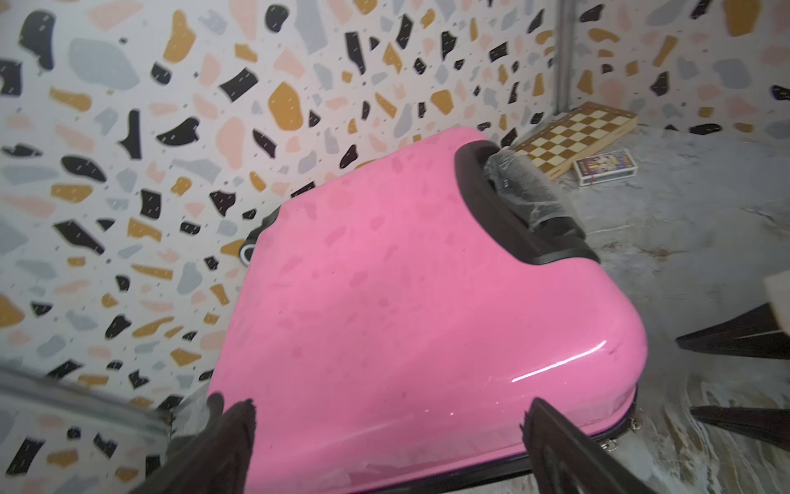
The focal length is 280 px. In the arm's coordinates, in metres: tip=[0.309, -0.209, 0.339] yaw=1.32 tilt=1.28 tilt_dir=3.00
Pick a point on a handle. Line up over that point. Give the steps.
Handle: at (522, 196)
Where the gripper would land: (453, 468)
Offset right in the image ≈ 0.105 m
Offset up in the image ≈ 0.203 m
Image right, in the arm's axes = (cos(yaw), sin(yaw)) = (cos(1.32), sin(1.32)) = (0.248, 0.969)
Image up, in the arm's axes = (-sin(yaw), cos(yaw)) = (-0.969, 0.248)
Move = offset right × image right + offset up × image up = 0.105 × (0.248, 0.969) + 0.203 × (-0.969, 0.248) = (-0.171, 0.152) m
Goal = tip + move = (0.309, -0.209) + (-0.171, 0.152) = (0.138, -0.057) m
Length of the move = √((-0.171)² + 0.152²) = 0.229 m
Lined up before moving (within 0.02 m)? 0.229 ≥ 0.02, so no
